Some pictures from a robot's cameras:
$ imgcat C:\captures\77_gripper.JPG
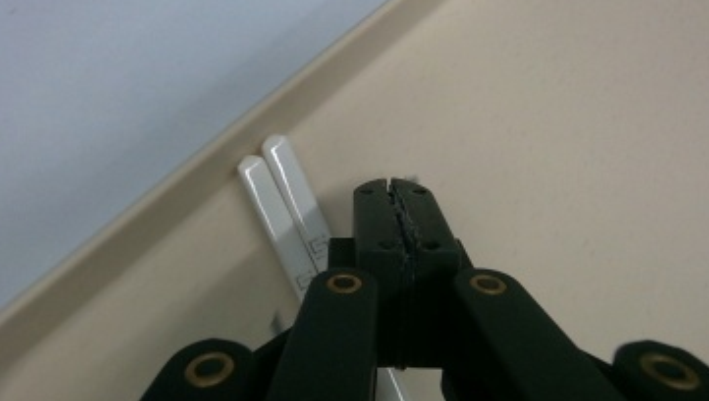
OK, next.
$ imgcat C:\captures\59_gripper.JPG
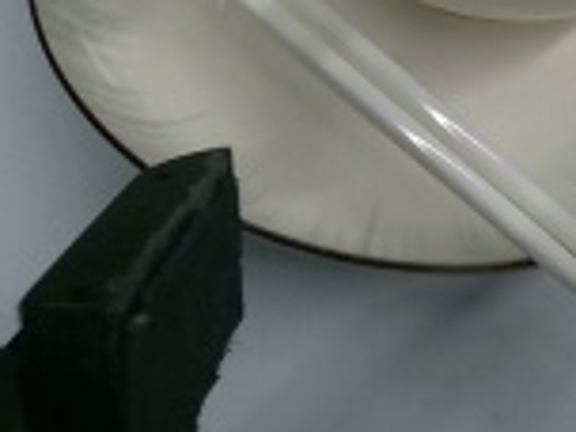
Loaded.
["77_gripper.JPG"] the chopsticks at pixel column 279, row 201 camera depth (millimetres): 120
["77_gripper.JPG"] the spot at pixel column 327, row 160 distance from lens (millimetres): 124
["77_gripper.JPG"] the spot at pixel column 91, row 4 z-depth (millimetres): 133
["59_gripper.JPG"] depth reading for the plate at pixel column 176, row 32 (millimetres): 208
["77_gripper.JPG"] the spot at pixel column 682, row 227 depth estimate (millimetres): 131
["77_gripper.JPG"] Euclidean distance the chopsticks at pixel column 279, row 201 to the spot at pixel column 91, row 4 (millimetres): 90
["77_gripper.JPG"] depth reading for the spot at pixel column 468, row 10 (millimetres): 143
